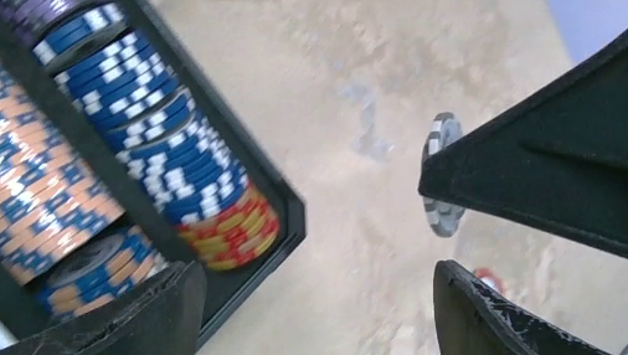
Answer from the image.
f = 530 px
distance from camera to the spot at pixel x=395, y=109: 38.4 cm
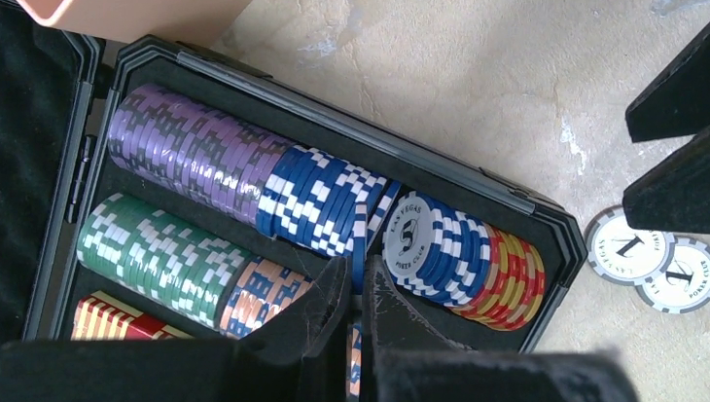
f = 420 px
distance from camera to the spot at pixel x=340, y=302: 9.9 cm
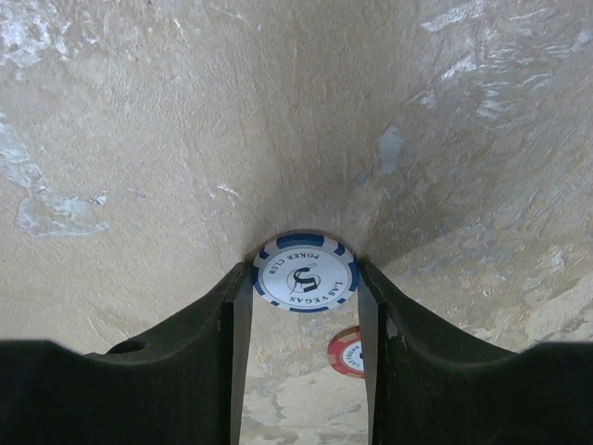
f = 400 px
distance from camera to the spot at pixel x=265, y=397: 21.5 cm
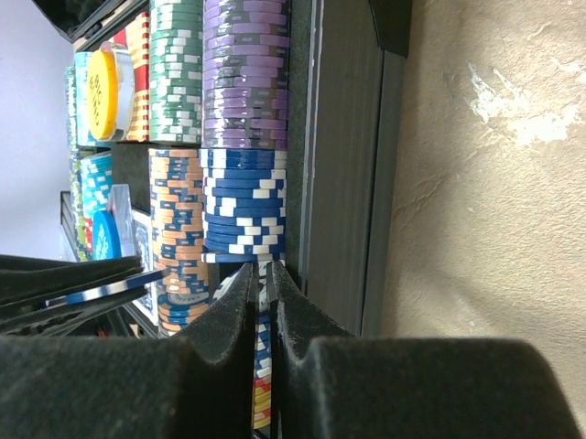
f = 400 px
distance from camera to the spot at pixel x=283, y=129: 13.5 cm
